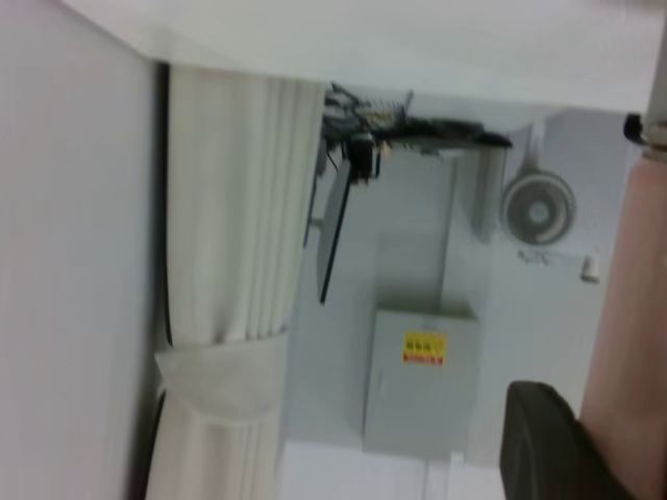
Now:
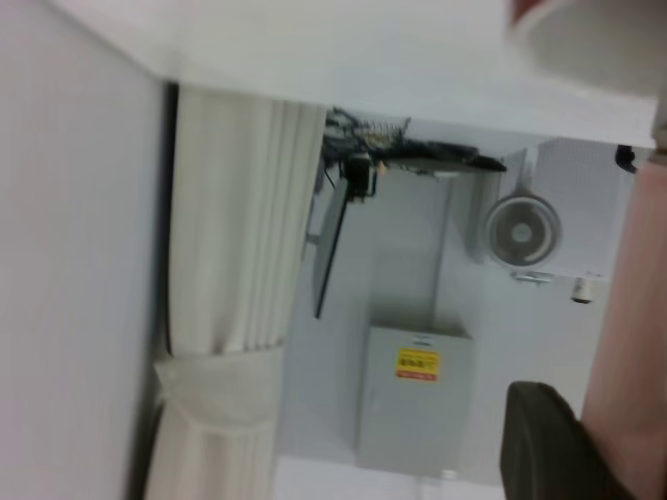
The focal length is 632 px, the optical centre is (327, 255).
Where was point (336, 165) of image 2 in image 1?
[338, 146]
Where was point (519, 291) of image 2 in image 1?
[526, 271]
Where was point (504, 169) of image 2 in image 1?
[510, 145]
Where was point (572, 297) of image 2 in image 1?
[581, 275]
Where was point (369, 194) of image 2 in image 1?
[373, 175]
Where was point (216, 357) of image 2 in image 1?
[217, 347]
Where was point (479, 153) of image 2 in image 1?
[484, 129]
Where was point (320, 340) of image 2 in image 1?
[326, 324]
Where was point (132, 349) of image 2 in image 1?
[130, 340]
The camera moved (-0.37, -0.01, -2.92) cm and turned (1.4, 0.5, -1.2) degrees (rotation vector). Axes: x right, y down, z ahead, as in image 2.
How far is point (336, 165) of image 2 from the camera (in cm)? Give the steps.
Same point in image 1: (338, 146)
Lens distortion: small
Corrected for the turn = (338, 146) rotated by (-1.4, -0.5, 1.2) degrees = (335, 162)
Disparity in y = 162 - 165 = -3 px, too small to triangulate
Depth: about 223.6 cm
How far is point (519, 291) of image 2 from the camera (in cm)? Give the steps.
Same point in image 1: (526, 271)
Lens distortion: small
Corrected for the turn = (526, 271) rotated by (-1.4, -0.5, 1.2) degrees = (520, 291)
Disparity in x = 520 - 519 = 1 px, too small to triangulate
Depth: about 329.5 cm
